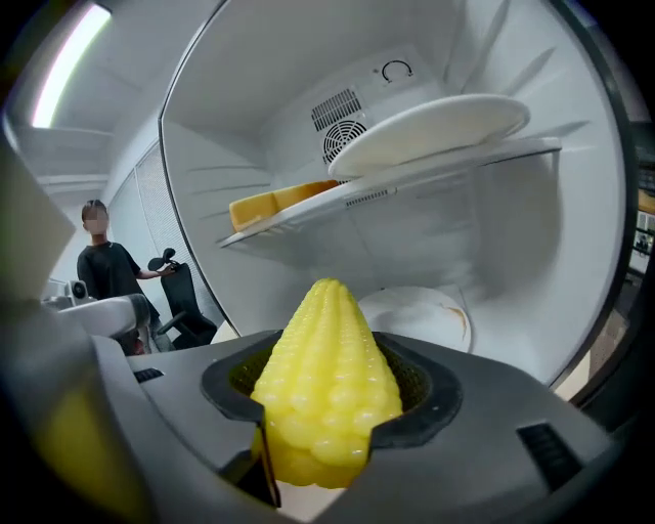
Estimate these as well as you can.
Is the corn at pixel [325, 380] at a shallower depth than the point at [378, 259]? Return a boolean.
True
Is the point at [377, 227] at a shallower depth than the shelf at pixel [411, 170]? Return a boolean.
False
Is the point at [301, 224] at a shallower depth than the point at [189, 223]? Return a boolean.
False
Is the point at [199, 338] at a shallower depth than the point at [337, 246]? Return a boolean.
False
How far away from the viewer does the point at [408, 345] sit? Use a full sentence.
The point at [408, 345] has a depth from the camera of 8.0cm.
Work out how far the shelf at pixel [411, 170] is from the point at [337, 246]. Use a full sentence.
A string stretched from the shelf at pixel [411, 170] to the point at [337, 246] would measure 23.3cm.
